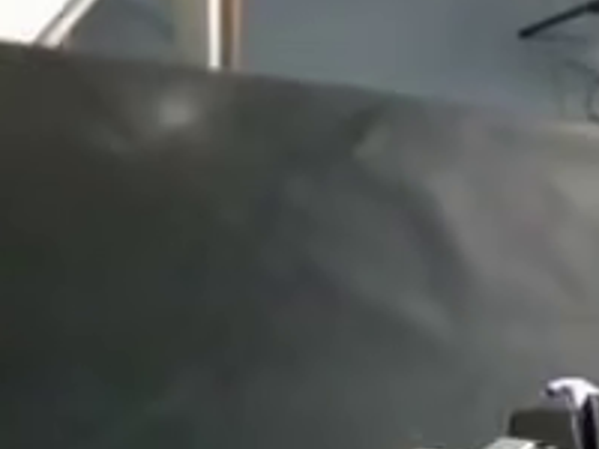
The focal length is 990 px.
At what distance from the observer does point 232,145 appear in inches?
18.35

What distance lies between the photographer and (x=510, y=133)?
1.581ft

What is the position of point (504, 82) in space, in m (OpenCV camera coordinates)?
(0.453, -0.315, 2.143)

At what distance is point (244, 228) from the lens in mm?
419

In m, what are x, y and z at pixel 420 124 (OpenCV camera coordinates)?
(0.060, -0.049, 0.484)

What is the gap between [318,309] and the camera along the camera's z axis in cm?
38.2

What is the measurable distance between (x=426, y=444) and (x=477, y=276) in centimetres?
8.9

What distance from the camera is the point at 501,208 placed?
0.432m

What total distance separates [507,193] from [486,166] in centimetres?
2.2

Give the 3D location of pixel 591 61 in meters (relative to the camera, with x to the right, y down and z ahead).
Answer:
(0.685, -0.386, 2.236)

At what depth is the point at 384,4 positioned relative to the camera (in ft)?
8.030

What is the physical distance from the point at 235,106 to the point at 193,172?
57 mm

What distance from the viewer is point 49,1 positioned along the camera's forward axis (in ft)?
1.987

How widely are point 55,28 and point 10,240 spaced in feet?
0.785

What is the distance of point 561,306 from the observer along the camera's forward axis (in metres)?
0.382

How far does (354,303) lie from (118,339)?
0.275ft

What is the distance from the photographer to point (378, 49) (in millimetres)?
2253
